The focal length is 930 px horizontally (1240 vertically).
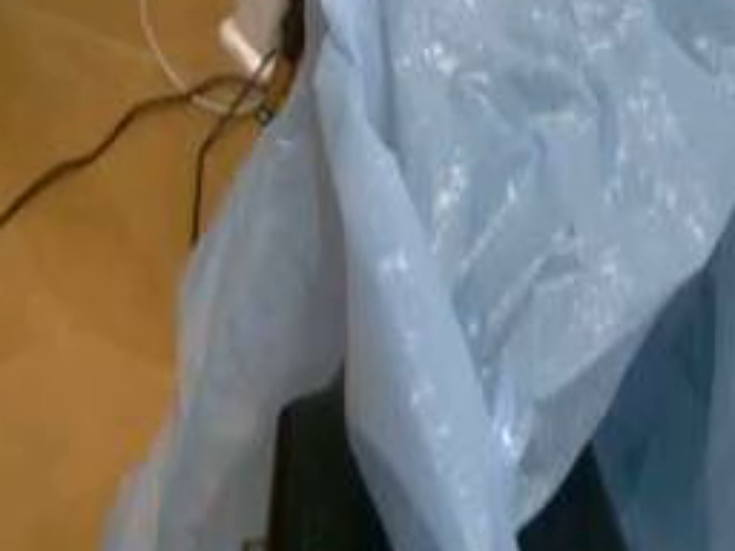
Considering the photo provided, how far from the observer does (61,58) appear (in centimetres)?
124.6

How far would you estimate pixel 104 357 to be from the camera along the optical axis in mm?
1040

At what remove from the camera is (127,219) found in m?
1.15

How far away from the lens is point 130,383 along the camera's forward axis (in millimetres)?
1036

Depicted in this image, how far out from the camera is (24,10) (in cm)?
126.3

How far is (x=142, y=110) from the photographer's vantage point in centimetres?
125.4

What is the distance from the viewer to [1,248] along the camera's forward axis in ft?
3.48

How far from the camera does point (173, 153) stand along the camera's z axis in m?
1.24

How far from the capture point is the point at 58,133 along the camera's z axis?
1179 mm
